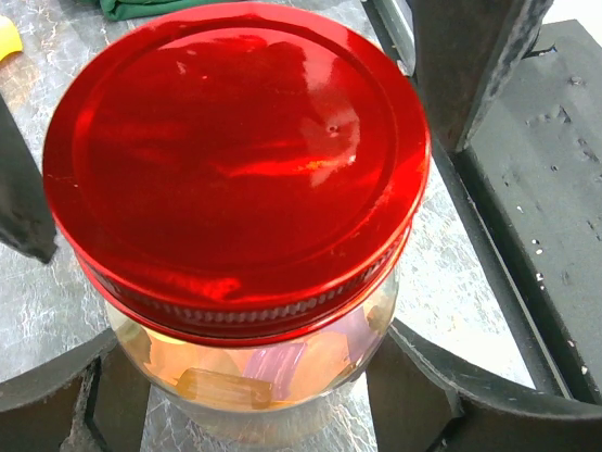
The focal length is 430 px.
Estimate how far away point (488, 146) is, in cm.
24.0
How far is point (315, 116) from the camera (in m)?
0.069
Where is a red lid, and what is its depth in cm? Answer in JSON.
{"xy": [237, 152], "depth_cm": 6.6}
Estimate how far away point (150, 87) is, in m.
0.073
